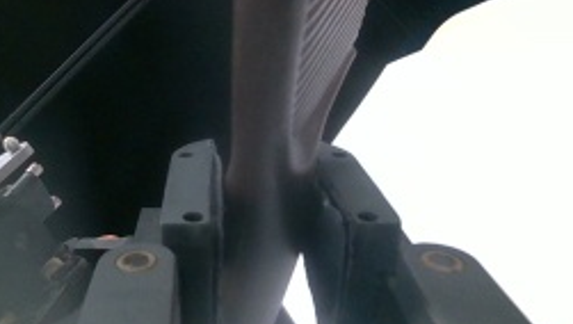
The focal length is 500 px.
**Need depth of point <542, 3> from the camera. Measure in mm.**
In this image, the depth of point <542, 3> is roughly 467 mm.

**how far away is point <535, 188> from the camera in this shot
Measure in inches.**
The depth of point <535, 188> is 11.4 in.

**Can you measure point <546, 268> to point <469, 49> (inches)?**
A straight line from point <546, 268> to point <469, 49> would be 10.8 in long.

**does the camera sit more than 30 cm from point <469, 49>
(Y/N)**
Y

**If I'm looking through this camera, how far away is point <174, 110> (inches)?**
Point <174, 110> appears at a camera distance of 51.1 in.

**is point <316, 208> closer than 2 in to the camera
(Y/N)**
N

